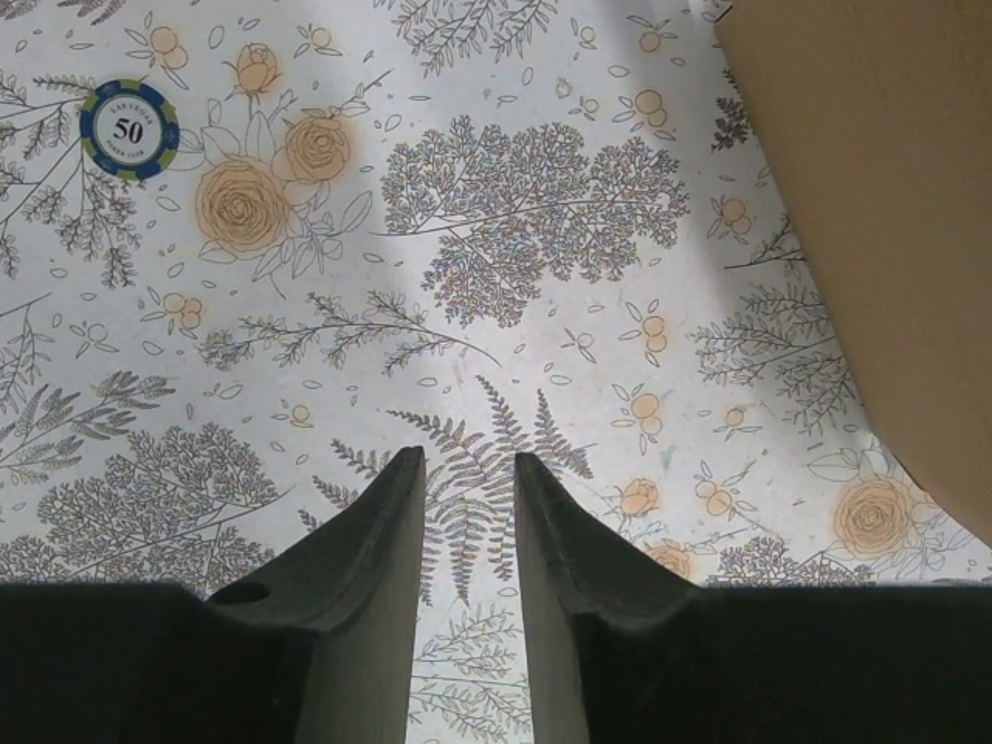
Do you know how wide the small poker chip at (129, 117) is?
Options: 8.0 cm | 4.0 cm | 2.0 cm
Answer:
4.0 cm
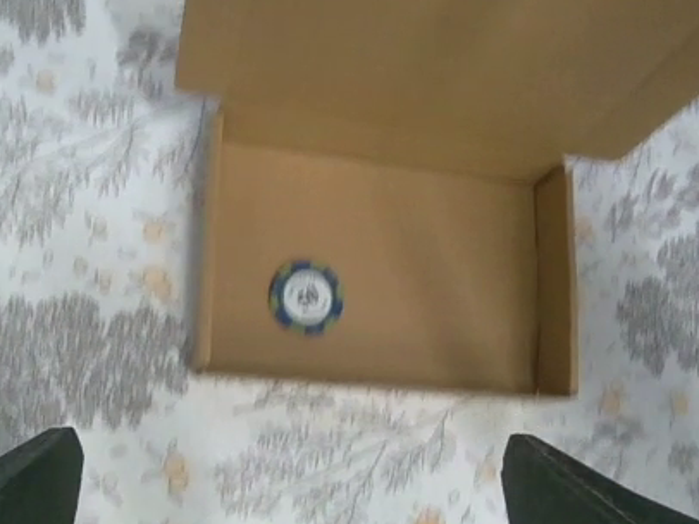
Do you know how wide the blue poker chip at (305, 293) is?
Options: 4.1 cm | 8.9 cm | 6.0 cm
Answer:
4.1 cm
